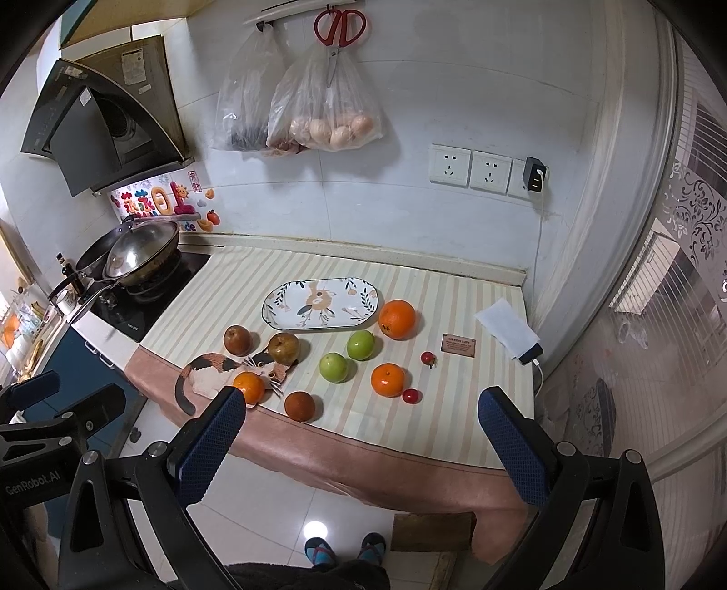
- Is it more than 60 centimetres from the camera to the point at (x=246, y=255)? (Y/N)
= Y.
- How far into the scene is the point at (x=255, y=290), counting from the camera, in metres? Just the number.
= 0.739
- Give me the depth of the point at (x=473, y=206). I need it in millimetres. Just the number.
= 589
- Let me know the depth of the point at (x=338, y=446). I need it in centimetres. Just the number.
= 44.6
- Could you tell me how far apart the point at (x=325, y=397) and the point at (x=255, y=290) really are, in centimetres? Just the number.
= 38.6
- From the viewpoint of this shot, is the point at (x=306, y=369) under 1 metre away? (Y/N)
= Y.
